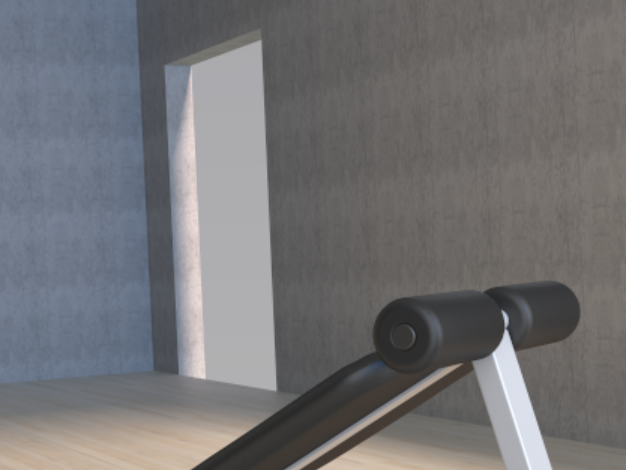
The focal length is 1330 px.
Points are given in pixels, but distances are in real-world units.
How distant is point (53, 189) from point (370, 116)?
3099 millimetres

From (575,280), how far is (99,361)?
4552 millimetres

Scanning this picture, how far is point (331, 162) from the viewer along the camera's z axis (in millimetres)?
6924

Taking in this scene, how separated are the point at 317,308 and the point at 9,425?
1.75m

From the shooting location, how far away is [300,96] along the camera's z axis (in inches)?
283

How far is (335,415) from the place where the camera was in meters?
1.54

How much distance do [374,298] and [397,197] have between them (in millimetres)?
538

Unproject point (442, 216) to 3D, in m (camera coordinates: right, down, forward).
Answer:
(0.58, -0.08, 6.05)

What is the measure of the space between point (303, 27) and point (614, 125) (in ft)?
8.14

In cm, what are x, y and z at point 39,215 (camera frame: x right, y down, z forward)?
(-183, -13, 885)

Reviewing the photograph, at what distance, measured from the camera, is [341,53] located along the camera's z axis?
6.79m

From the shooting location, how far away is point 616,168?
5.05 metres

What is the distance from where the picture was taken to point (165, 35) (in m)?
8.79

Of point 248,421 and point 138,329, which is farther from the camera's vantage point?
point 138,329

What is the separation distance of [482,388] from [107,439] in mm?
4438

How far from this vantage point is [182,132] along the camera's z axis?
8.88 metres

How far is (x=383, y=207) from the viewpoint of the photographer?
21.3 feet

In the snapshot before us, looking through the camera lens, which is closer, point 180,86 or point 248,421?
point 248,421

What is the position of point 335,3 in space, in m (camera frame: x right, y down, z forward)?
(0.11, -1.17, 6.83)

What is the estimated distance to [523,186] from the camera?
18.2ft
